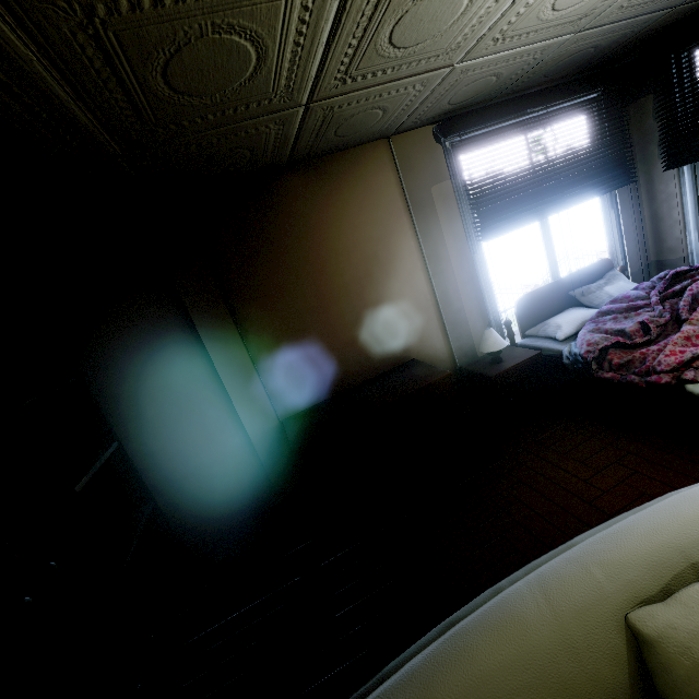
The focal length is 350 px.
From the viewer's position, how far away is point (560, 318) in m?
3.54

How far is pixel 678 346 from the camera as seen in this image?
2326mm

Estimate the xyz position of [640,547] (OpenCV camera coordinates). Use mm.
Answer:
(852, 580, 1022)

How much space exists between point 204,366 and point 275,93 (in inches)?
81.1

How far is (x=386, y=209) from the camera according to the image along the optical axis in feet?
10.6

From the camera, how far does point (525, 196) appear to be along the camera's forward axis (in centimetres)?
334

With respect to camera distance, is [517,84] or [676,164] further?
[676,164]

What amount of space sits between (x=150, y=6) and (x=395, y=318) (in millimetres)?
2698

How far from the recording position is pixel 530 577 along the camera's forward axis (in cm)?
106

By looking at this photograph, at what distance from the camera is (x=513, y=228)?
3.38 m

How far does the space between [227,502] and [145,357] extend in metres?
1.48

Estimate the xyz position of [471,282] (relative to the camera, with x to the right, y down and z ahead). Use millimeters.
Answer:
(1252, -690, 3592)

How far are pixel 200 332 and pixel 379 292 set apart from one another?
163 cm

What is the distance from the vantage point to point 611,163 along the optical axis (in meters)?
3.58

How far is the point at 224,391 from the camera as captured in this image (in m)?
3.03

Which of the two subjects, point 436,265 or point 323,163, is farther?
point 436,265

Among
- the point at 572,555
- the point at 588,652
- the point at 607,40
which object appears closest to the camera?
the point at 588,652

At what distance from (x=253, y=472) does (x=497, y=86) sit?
12.8ft

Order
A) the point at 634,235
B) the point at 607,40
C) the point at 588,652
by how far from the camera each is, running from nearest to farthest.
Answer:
1. the point at 588,652
2. the point at 607,40
3. the point at 634,235

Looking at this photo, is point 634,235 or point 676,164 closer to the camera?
point 676,164

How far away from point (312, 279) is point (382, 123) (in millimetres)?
1331

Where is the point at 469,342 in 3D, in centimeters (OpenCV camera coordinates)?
(126, -7, 369)

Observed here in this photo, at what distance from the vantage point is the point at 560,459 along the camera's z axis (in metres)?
2.66
